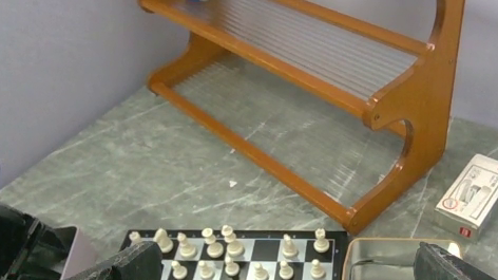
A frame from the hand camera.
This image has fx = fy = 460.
**Question:** How far must I translate sideways so my jaws align with the pawn seen at (284, 266)?
**Answer:** 0.7 inches to the left

**Question:** How far forward until the jaws are level with the pawn seen at (284, 266)?
**Answer:** around 7.4 inches

